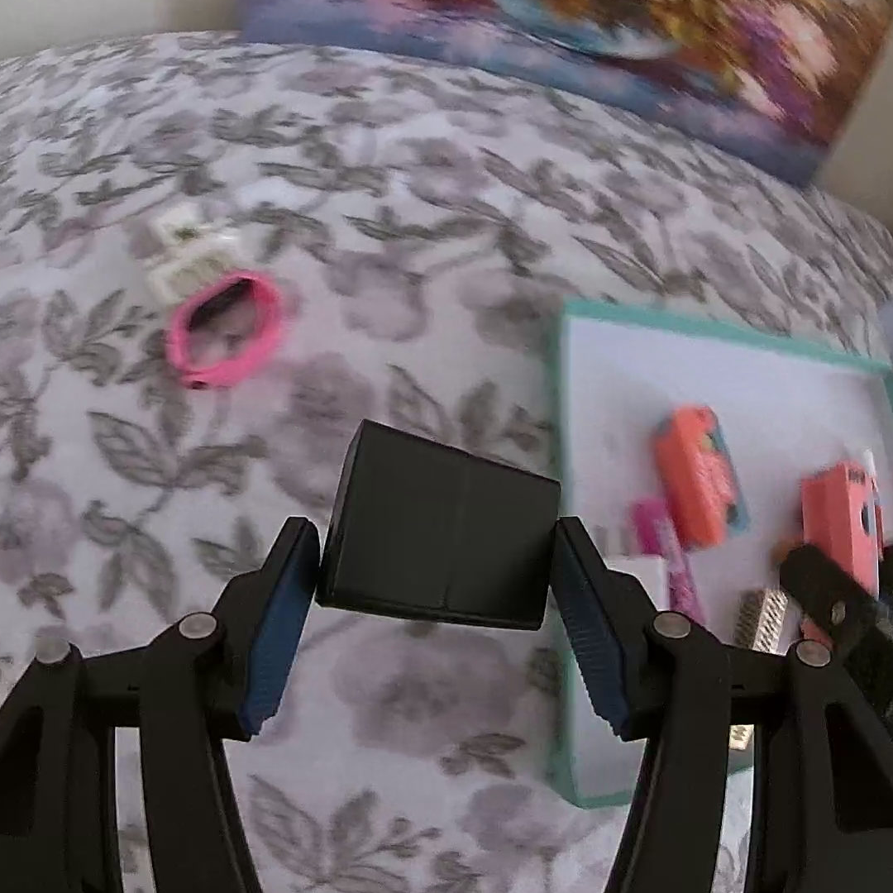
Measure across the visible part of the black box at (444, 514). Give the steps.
Actual size ≈ 3.7 cm
Edge pixels: (427, 619), (456, 449)
Size in pixels = √((456 − 427)² + (619 − 449)²) = 172 px
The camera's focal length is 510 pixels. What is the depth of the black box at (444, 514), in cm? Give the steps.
Distance = focal length × actual size ÷ size in pixels = 510 × 3.7 ÷ 172 = 11.0 cm
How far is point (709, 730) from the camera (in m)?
0.049
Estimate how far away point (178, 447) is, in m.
0.217
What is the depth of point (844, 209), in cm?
40.4
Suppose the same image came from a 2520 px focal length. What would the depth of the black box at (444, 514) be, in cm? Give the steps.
Distance = focal length × actual size ÷ size in pixels = 2520 × 3.7 ÷ 172 = 54.2 cm
